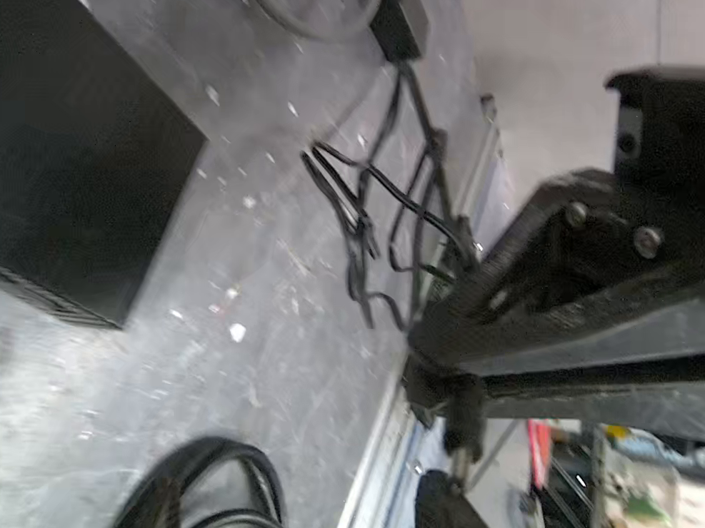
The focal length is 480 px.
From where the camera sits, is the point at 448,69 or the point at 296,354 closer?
the point at 296,354

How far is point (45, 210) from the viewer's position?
109 mm

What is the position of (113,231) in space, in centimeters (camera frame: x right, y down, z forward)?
(-6.6, -0.9, 12.6)

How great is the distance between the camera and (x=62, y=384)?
141 millimetres

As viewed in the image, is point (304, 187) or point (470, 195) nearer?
point (304, 187)

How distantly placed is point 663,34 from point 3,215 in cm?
63.4

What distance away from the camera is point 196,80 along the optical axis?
18.5cm

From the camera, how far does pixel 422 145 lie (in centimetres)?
41.2

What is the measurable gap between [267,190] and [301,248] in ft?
0.128

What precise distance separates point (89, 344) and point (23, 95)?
0.077 m

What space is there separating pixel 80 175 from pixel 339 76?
0.659 feet

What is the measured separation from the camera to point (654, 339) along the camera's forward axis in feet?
0.366

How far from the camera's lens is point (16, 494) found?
130 millimetres

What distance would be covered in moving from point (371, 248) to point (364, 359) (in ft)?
0.226

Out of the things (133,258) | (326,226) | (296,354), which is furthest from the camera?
(326,226)

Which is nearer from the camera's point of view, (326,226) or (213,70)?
(213,70)

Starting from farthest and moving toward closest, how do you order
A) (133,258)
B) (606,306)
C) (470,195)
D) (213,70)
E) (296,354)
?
1. (470,195)
2. (296,354)
3. (213,70)
4. (133,258)
5. (606,306)

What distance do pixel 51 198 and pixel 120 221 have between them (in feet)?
0.066

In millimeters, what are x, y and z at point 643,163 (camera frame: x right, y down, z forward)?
(81, -27, 145)

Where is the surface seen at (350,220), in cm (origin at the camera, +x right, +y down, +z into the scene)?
(-0.3, -2.7, 30.2)

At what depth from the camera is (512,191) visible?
71.9 cm

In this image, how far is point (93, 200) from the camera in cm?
12.0

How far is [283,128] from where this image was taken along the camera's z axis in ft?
0.783
